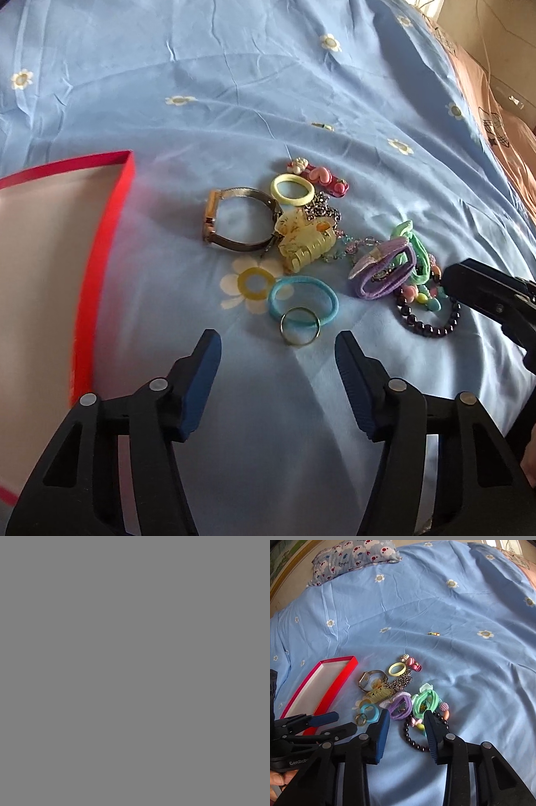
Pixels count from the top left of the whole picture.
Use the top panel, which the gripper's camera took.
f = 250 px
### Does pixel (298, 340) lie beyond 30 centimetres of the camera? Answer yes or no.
No.

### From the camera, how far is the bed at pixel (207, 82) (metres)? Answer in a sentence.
The z-distance from the camera to the bed at pixel (207, 82) is 0.317 metres.

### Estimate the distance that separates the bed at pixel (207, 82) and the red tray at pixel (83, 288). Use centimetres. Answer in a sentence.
The actual distance between the bed at pixel (207, 82) and the red tray at pixel (83, 288) is close to 36.4 centimetres.

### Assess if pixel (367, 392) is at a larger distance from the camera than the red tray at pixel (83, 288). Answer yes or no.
No.

